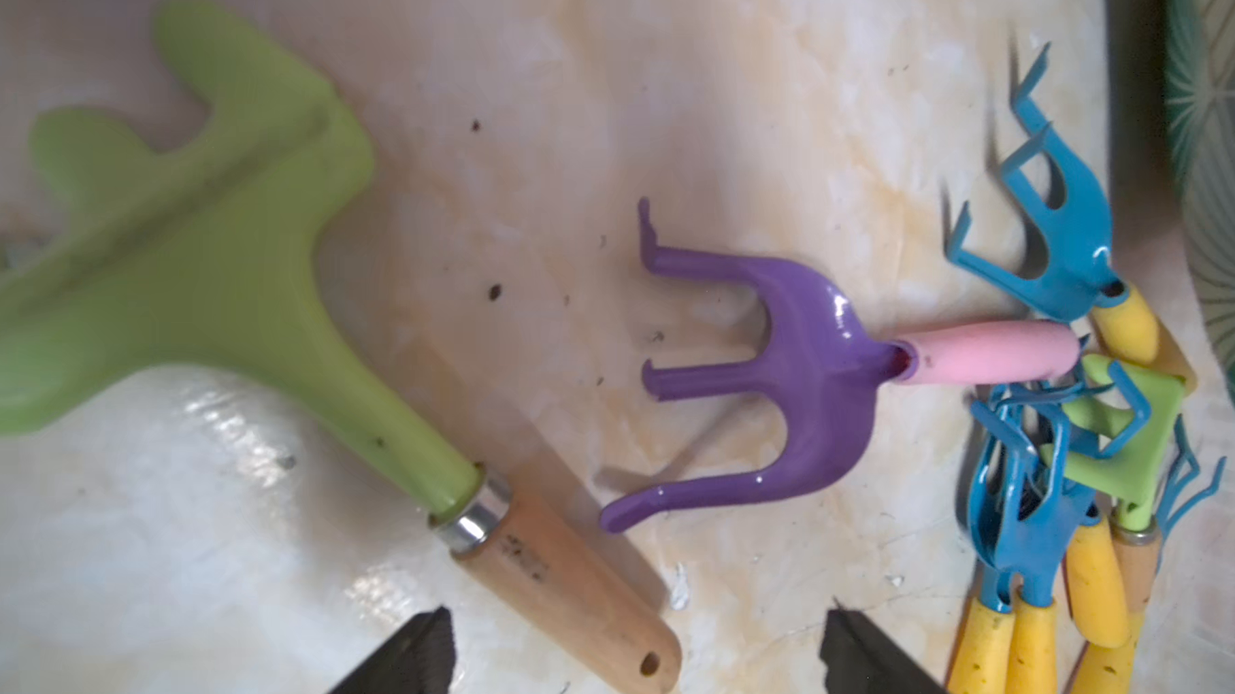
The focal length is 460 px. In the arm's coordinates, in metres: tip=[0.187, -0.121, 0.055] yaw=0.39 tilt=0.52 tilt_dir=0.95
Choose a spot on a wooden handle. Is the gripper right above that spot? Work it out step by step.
Wooden handle: pixel (575, 594)
Spot straight below the gripper: (588, 563)
Offset right in the picture ≈ -0.005 m
Offset up in the picture ≈ -0.006 m
Picture right, in the arm's axes = (cos(yaw), sin(yaw)) = (cos(0.39), sin(0.39)) = (0.925, 0.380)
Picture up, in the arm's axes = (-sin(yaw), cos(yaw)) = (-0.380, 0.925)
Move = offset right · picture right + offset up · picture up = -0.005 · (0.925, 0.380) + (-0.006) · (-0.380, 0.925) = (-0.002, -0.007) m
New position = tip + move = (0.187, -0.121) + (-0.002, -0.007) = (0.185, -0.128) m
Length of the move = √((-0.002)² + (-0.007)²) = 0.007 m
Lined up (within 0.02 m)? 0.007 < 0.02, so yes
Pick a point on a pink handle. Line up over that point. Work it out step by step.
Pink handle: pixel (989, 354)
Spot straight below the gripper: (588, 563)
Offset right in the picture ≈ 0.163 m
Offset up in the picture ≈ 0.040 m
Picture right, in the arm's axes = (cos(yaw), sin(yaw)) = (cos(0.39), sin(0.39)) = (0.925, 0.380)
Picture up, in the arm's axes = (-sin(yaw), cos(yaw)) = (-0.380, 0.925)
Move = offset right · picture right + offset up · picture up = 0.163 · (0.925, 0.380) + 0.040 · (-0.380, 0.925) = (0.136, 0.099) m
New position = tip + move = (0.187, -0.121) + (0.136, 0.099) = (0.323, -0.022) m
Length of the move = √(0.136² + 0.099²) = 0.168 m
Lined up before the move (within 0.02 m)? 0.168 ≥ 0.02, so no
